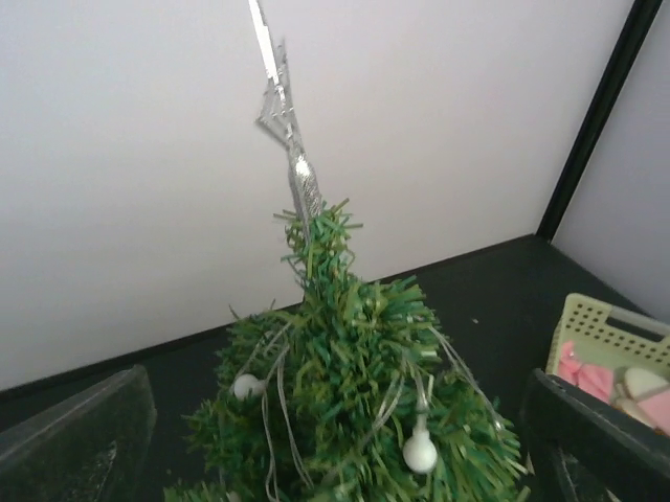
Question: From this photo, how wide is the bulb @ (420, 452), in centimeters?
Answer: About 1.5 centimeters, judging by the image.

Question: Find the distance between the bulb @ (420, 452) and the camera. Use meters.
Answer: Roughly 0.193 meters.

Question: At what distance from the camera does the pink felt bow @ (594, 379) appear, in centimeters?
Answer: 61.6 centimeters.

